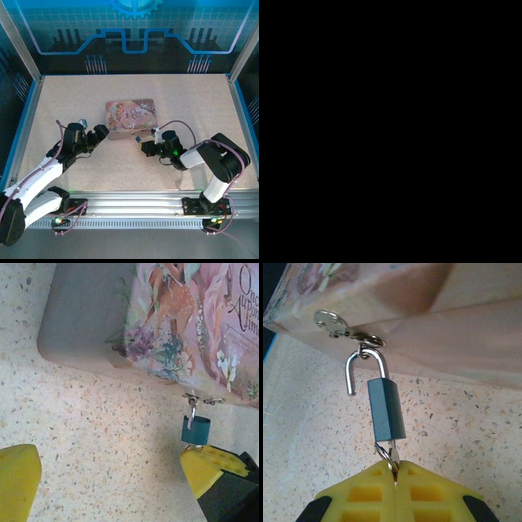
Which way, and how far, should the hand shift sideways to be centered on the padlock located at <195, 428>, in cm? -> 3.3 centimetres to the right
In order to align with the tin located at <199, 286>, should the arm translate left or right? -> right
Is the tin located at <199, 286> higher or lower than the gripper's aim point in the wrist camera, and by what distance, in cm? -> 3.1 centimetres up
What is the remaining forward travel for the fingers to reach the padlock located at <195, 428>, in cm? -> 13.0 centimetres
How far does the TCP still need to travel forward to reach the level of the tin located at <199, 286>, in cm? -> 11.9 centimetres
